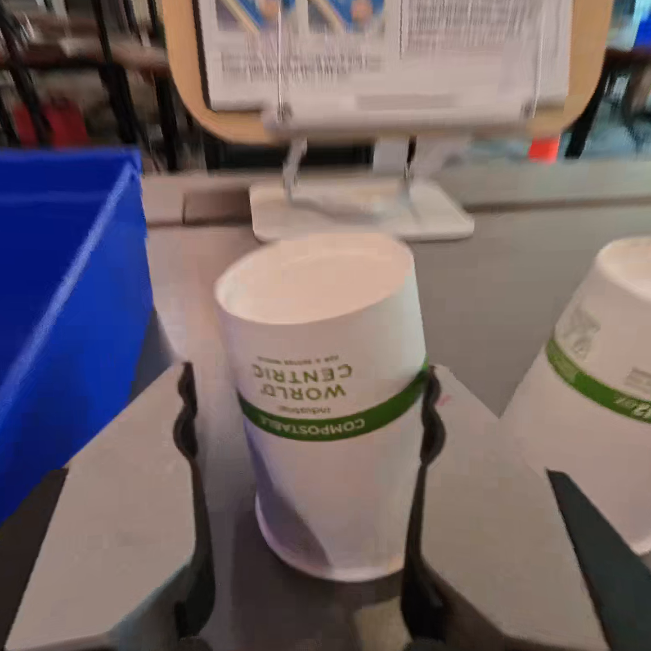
- Say whether the spot at pixel (135, 461) is located less than 56 mm from the camera that shot this. (yes/no)
- No
- Depth check: which is nearer the camera, the spot at pixel (274, 445) or the spot at pixel (84, 193)?
- The spot at pixel (274, 445)
- Tell me how far into the scene the spot at pixel (217, 354) sits, measured from the camera.
- Roughly 303 mm
- How far is the spot at pixel (84, 193) from the spot at pixel (135, 461)?
- Roughly 281 mm
- Work out how far the spot at pixel (22, 94) is from the camera's viewpoint.
- Roughly 1522 mm
- Depth reading at the spot at pixel (487, 262)?
- Roughly 433 mm
- How far is the spot at pixel (274, 445) from the spot at pixel (217, 354)?
- Roughly 177 mm
